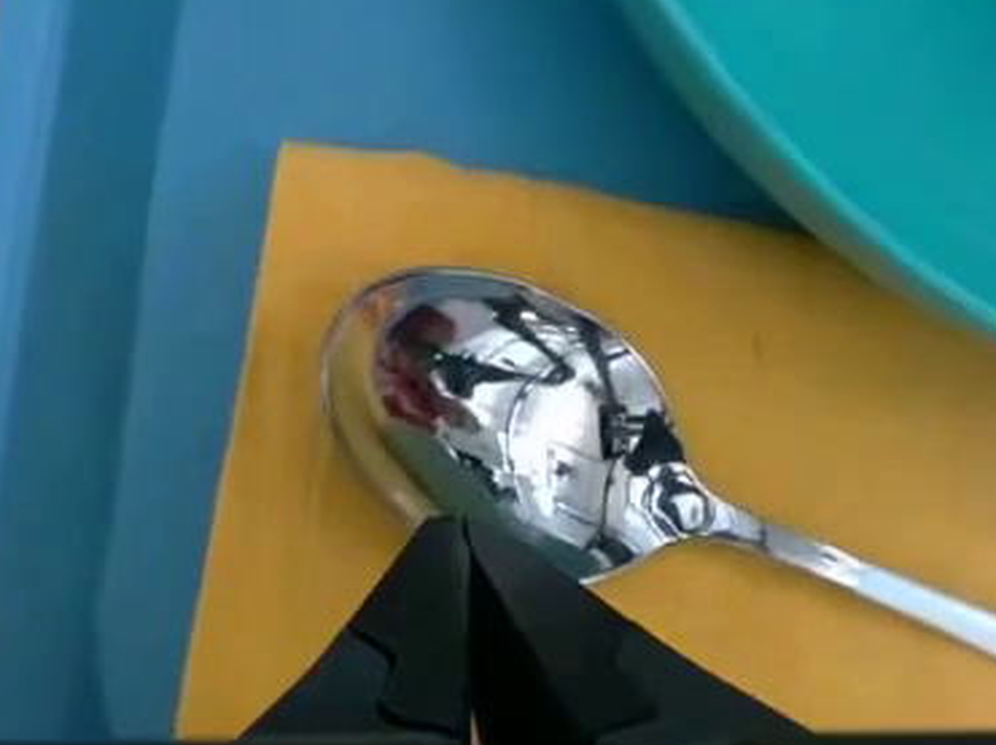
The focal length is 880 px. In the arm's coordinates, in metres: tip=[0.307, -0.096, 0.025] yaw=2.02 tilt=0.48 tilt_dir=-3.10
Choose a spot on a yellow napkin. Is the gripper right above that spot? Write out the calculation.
Yellow napkin: pixel (989, 474)
Going straight down, the gripper lands at: (409, 534)
Offset right in the picture ≈ 0.096 m
Offset up in the picture ≈ 0.008 m
Picture right, in the arm's axes = (cos(yaw), sin(yaw)) = (cos(2.02), sin(2.02)) = (-0.434, 0.901)
Picture up, in the arm's axes = (-sin(yaw), cos(yaw)) = (-0.901, -0.434)
Move = offset right * picture right + offset up * picture up = 0.096 * (-0.434, 0.901) + 0.008 * (-0.901, -0.434) = (-0.049, 0.083) m
Target = tip + move = (0.307, -0.096) + (-0.049, 0.083) = (0.258, -0.013) m
Distance to move = sqrt((-0.049)^2 + 0.083^2) = 0.096 m
Lined up (within 0.02 m)? 0.096 >= 0.02, so no
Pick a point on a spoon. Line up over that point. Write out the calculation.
Spoon: pixel (499, 402)
Going straight down, the gripper lands at: (409, 534)
Offset right in the picture ≈ 0.009 m
Offset up in the picture ≈ 0.019 m
Picture right, in the arm's axes = (cos(yaw), sin(yaw)) = (cos(2.02), sin(2.02)) = (-0.434, 0.901)
Picture up, in the arm's axes = (-sin(yaw), cos(yaw)) = (-0.901, -0.434)
Move = offset right * picture right + offset up * picture up = 0.009 * (-0.434, 0.901) + 0.019 * (-0.901, -0.434) = (-0.021, 0.000) m
Target = tip + move = (0.307, -0.096) + (-0.021, 0.000) = (0.286, -0.096) m
Distance to move = sqrt((-0.021)^2 + 0.000^2) = 0.021 m
Lined up before the move (within 0.02 m)? 0.021 >= 0.02, so no
